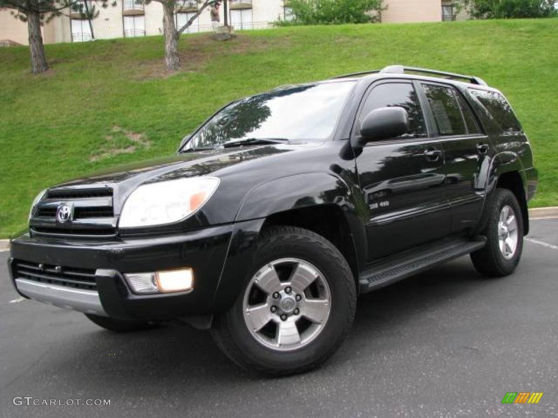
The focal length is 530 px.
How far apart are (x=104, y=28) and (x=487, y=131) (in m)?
50.9

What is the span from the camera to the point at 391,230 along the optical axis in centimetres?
346

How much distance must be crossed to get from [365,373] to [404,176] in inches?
54.0

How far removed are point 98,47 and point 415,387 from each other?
79.9 feet

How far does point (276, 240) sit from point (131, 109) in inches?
594

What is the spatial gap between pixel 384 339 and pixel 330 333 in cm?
64

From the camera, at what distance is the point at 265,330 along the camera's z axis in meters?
2.91

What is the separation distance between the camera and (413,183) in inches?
144

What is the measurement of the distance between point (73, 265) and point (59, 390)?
2.58ft

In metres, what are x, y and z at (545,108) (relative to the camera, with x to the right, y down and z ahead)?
(7.71, -2.92, 15.31)

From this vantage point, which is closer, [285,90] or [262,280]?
[262,280]

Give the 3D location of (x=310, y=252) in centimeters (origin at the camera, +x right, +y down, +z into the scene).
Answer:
(17, 24, 288)

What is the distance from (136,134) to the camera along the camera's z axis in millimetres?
14938

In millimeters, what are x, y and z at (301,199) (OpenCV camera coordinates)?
(125, -53, 2916)

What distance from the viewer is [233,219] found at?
2.64 metres

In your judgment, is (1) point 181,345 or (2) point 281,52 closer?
(1) point 181,345

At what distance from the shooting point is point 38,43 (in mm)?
20188

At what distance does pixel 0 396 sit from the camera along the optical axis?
2891mm

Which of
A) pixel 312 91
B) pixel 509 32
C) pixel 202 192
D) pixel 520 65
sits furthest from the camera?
pixel 509 32

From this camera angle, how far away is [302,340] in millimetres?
2898

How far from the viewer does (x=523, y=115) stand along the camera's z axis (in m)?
14.9

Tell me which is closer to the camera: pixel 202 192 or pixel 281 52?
pixel 202 192

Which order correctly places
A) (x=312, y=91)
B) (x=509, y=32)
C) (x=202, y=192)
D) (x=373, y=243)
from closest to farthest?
(x=202, y=192), (x=373, y=243), (x=312, y=91), (x=509, y=32)
